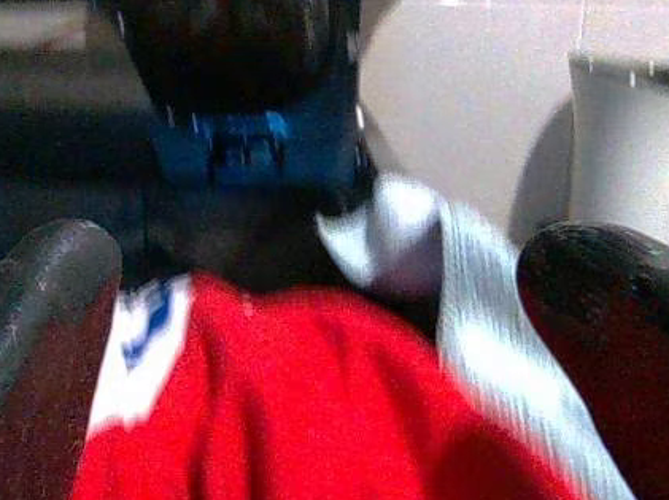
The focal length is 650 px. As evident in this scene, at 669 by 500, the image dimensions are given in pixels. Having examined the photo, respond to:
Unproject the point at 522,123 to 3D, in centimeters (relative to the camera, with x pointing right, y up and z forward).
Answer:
(24.1, 16.6, 84.5)

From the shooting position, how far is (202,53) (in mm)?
408

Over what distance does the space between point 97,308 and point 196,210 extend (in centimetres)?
40.7

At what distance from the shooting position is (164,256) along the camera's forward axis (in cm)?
50.9

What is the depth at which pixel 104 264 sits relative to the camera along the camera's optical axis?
0.302ft

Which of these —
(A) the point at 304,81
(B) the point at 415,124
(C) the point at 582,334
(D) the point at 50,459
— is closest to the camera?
(D) the point at 50,459

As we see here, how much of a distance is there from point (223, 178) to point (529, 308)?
390 millimetres

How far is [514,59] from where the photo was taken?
2.705ft

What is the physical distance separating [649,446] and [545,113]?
2.687 feet

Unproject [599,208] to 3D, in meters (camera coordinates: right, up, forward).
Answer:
(0.294, 0.047, 0.743)

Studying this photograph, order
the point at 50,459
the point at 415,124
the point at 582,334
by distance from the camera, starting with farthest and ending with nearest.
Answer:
the point at 415,124, the point at 582,334, the point at 50,459

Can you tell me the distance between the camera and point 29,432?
0.07 m

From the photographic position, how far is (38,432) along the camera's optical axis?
69 mm

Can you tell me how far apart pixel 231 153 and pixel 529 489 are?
0.38m

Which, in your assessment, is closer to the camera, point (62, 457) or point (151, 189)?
point (62, 457)

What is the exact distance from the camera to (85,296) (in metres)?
0.08

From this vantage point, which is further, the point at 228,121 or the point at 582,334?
the point at 228,121

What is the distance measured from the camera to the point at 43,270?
7.7 cm

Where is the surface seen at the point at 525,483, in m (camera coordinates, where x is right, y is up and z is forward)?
(0.032, -0.040, 0.117)

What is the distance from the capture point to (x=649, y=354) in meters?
0.08

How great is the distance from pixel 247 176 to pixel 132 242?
11.6 cm

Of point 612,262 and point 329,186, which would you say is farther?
point 329,186

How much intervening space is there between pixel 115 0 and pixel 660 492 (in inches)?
15.27
